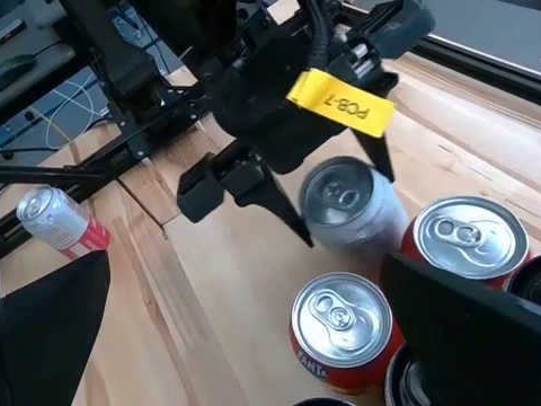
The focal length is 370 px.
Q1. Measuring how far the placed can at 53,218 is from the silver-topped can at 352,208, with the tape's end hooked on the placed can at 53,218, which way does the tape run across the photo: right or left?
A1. Right

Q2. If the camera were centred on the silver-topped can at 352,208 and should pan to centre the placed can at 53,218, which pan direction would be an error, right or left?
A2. Right

